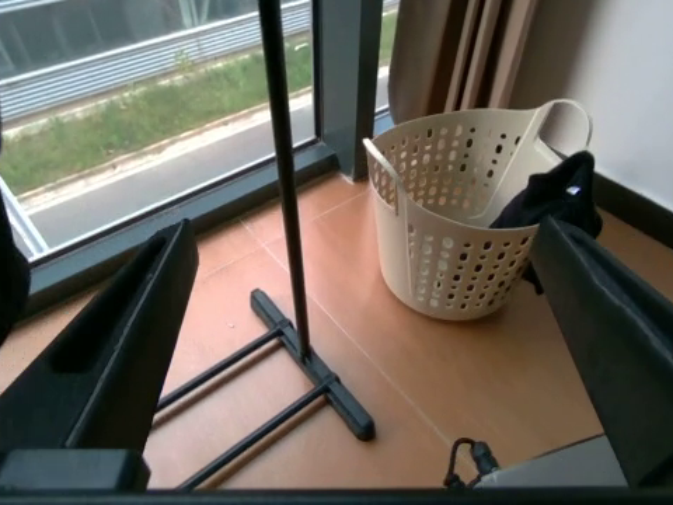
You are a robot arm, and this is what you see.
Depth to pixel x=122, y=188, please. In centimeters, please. approx. 114.6 centimeters
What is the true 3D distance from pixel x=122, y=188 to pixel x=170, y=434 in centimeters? approx. 62.3 centimeters
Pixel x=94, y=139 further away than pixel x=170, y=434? yes
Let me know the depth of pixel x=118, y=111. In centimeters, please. approx. 106.5 centimeters
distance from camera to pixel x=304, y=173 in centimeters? approx. 137.7 centimeters
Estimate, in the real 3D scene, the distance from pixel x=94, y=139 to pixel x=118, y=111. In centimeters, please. approx. 8.7 centimeters
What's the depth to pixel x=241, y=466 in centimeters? approx. 82.4 centimeters
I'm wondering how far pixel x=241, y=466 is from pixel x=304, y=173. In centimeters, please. approx. 84.2 centimeters
